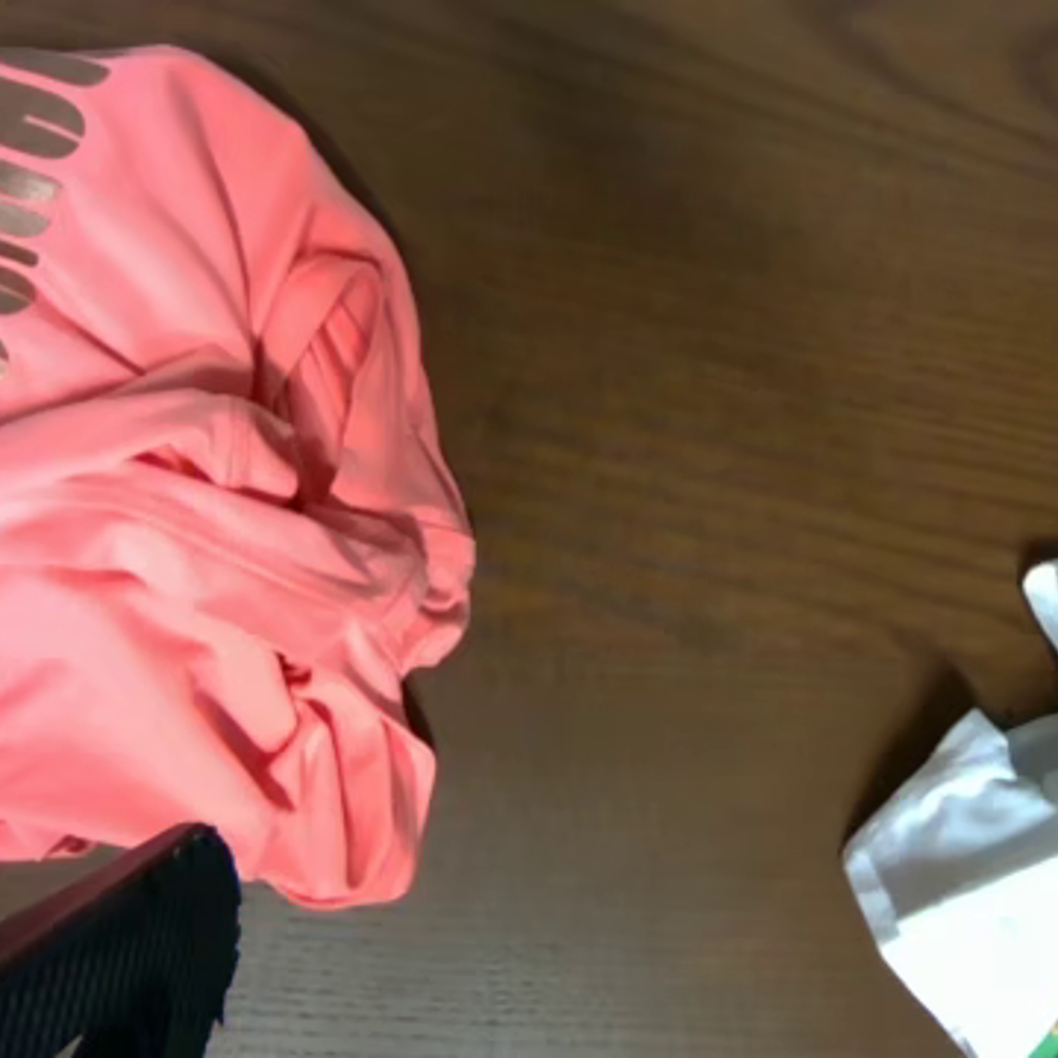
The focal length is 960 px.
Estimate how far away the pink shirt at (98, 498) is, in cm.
25.8
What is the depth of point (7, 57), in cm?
25.7
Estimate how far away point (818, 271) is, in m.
0.355
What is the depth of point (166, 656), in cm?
24.7
